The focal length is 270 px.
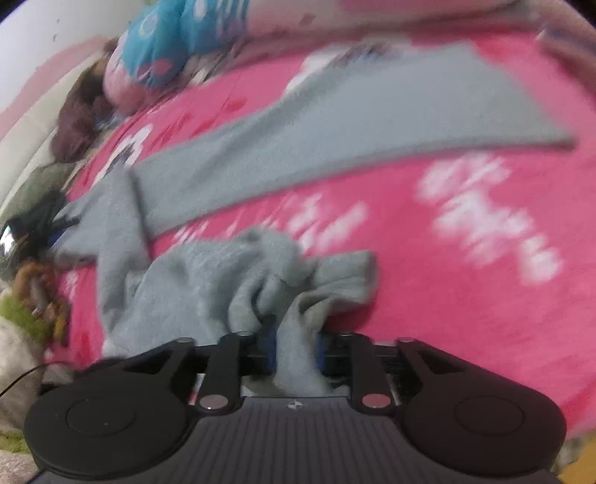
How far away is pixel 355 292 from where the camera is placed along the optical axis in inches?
5.98

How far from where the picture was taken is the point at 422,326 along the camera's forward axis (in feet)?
0.50

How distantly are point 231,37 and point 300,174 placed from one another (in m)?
0.51

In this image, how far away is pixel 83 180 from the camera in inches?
28.30

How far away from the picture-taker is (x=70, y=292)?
36.3 centimetres

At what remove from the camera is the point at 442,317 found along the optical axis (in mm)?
151

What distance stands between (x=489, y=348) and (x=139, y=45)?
1037 millimetres

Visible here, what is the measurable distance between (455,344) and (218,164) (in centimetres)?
31.8

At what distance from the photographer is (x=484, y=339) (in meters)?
0.13

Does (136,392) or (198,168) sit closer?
(136,392)

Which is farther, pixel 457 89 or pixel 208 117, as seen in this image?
pixel 208 117

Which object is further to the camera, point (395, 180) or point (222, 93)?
point (222, 93)

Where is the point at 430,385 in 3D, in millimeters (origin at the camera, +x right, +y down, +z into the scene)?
(36, 35, 62)

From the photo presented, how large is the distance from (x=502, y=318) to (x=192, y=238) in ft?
0.95

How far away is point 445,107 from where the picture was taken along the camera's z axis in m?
0.24

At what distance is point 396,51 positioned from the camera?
35.1 cm

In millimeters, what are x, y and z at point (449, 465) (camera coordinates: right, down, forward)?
(29, 40, 34)
